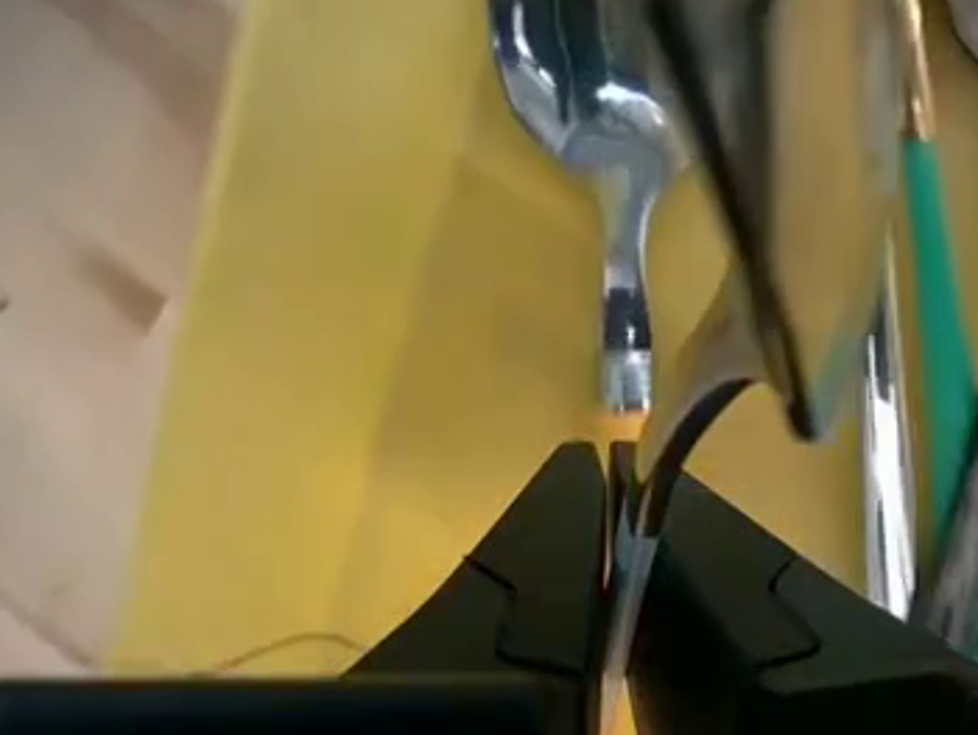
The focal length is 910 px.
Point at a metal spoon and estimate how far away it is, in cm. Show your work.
Position in the image: (568, 37)
Opposite edges: (536, 139), (661, 106)
Size in pixels = √((661 - 536)² + (139 - 106)²) = 129 px
Physical size ≈ 2.1 cm
Depth = focal length × physical size / size in pixels = 910 × 2.1 / 129 = 14.8 cm
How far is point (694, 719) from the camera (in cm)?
7.7
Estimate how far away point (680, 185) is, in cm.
15.7
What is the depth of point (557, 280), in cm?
16.5
